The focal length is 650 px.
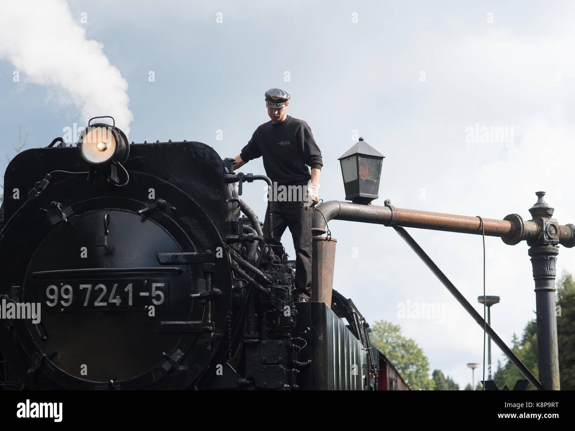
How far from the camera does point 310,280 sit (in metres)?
5.19

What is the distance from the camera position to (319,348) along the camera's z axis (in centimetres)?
441

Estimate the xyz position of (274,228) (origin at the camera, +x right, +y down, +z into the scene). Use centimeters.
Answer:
(-11, 10, 524)

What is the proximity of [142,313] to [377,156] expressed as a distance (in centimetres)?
613

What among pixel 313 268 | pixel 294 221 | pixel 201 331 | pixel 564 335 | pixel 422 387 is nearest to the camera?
pixel 201 331

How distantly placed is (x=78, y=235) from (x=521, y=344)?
5722 cm

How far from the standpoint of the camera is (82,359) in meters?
4.21

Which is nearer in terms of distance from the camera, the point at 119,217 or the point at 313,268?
the point at 119,217

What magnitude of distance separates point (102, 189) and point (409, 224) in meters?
6.19

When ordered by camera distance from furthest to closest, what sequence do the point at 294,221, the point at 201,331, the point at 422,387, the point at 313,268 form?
the point at 422,387 > the point at 313,268 > the point at 294,221 > the point at 201,331

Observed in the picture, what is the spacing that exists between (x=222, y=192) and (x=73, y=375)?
1543mm

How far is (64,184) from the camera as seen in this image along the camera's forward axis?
4.46 m

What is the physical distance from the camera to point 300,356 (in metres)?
4.44

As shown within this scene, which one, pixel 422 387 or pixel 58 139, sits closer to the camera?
pixel 58 139

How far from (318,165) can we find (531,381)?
7057 mm

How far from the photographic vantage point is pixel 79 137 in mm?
4211

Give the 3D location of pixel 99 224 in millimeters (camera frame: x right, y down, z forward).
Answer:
(-1256, 63, 4313)

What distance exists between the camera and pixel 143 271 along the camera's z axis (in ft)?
13.8

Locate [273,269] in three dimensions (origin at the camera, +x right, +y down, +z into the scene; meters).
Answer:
(-0.10, 0.40, 4.77)

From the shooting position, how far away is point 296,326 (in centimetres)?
447

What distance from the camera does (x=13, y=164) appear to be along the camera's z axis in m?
4.69

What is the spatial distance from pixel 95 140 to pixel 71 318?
1.18 metres

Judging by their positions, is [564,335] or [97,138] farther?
[564,335]
